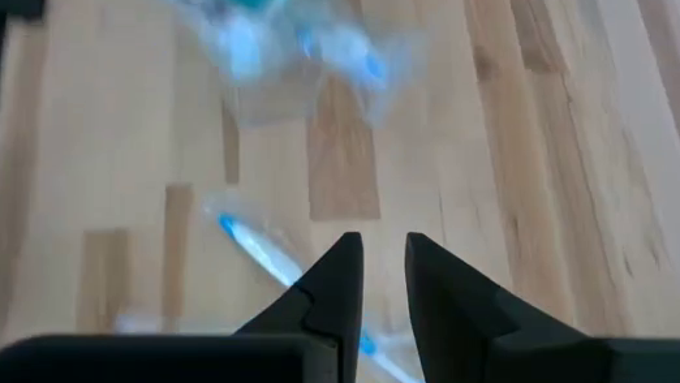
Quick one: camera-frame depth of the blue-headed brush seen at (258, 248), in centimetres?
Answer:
The blue-headed brush seen at (258, 248) sits about 25 cm away.
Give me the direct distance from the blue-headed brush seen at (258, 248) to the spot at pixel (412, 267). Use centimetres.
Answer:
I'd say 17 cm.
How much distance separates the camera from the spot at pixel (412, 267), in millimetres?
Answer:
That's 95 mm.
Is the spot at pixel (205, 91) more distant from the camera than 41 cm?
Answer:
No
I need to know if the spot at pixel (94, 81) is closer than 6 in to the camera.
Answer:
No
